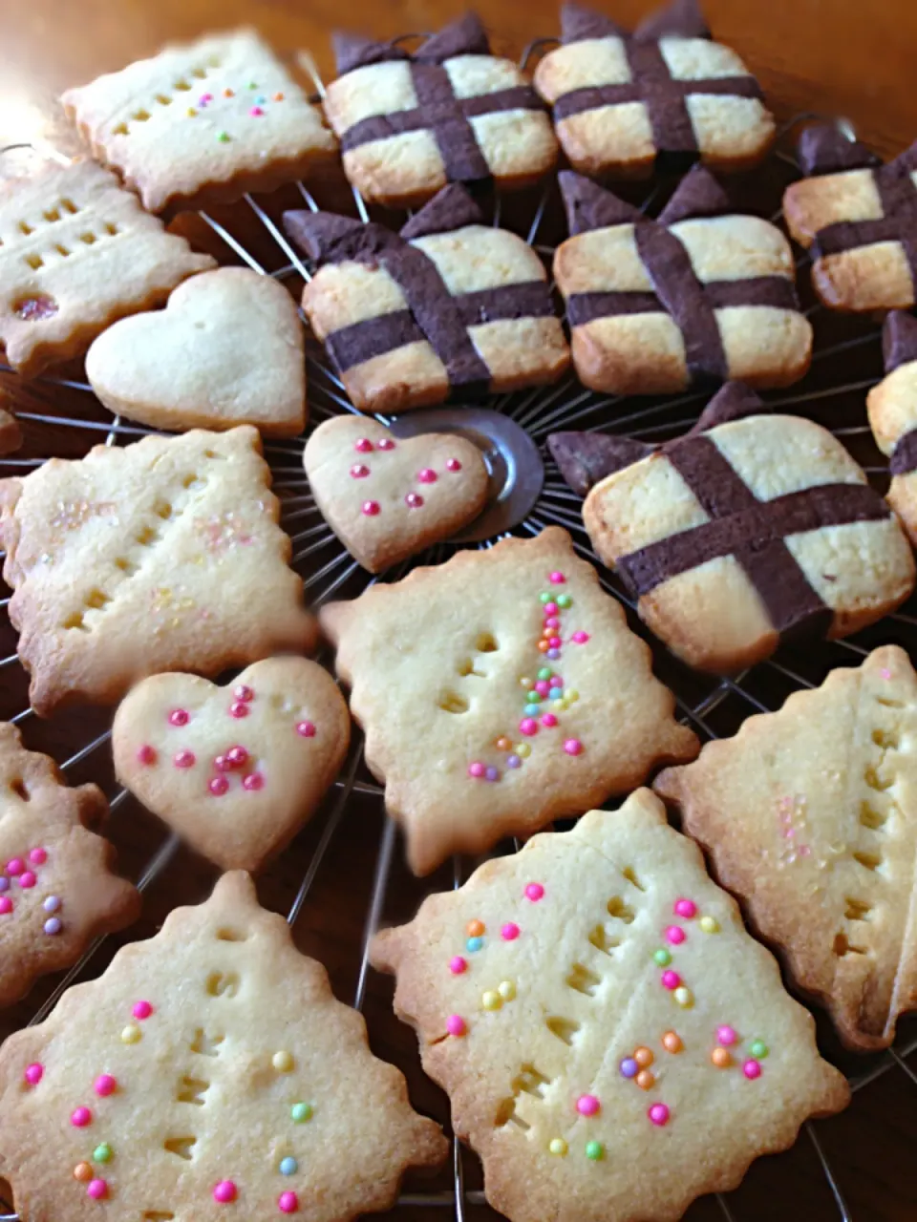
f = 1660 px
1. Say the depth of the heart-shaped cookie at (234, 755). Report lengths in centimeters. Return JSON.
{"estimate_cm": 26}
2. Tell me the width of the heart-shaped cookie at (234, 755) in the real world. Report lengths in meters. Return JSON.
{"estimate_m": 0.04}
